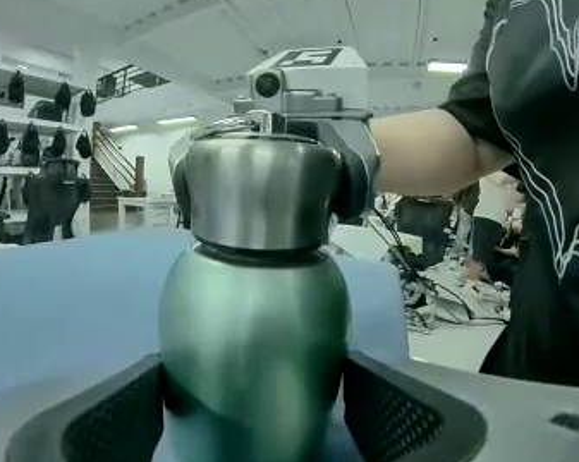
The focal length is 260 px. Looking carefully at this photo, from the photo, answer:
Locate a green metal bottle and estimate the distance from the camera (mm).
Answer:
(255, 354), 81 mm

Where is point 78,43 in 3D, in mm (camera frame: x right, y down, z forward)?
(-2330, -2174, 1975)

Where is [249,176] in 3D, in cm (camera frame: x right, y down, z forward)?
(-1.3, -1.9, 8.5)

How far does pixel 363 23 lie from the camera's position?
239.5cm

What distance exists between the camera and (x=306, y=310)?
3.40 inches

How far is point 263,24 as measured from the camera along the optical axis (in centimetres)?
251.7

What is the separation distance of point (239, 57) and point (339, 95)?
13.161 feet

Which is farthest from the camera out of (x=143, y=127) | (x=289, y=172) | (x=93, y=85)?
(x=143, y=127)

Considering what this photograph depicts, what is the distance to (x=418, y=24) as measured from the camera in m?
2.252

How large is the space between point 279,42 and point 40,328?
12.214 feet

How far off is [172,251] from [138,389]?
16.33 inches

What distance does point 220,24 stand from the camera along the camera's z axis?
2473 millimetres

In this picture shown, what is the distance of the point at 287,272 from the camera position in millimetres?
86

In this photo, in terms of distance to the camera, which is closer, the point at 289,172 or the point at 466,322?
the point at 289,172

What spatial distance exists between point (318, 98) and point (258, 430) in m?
0.188

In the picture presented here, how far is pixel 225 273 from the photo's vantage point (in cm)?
8.3

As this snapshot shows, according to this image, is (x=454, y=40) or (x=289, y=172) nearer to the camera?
(x=289, y=172)

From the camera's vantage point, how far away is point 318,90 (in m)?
0.174
